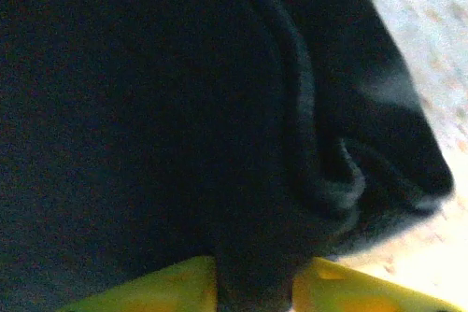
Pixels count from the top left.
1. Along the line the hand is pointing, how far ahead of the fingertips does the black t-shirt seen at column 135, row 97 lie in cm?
0.7 centimetres
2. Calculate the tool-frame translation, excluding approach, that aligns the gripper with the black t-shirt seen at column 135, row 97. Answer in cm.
left: 2.6 centimetres; up: 4.5 centimetres
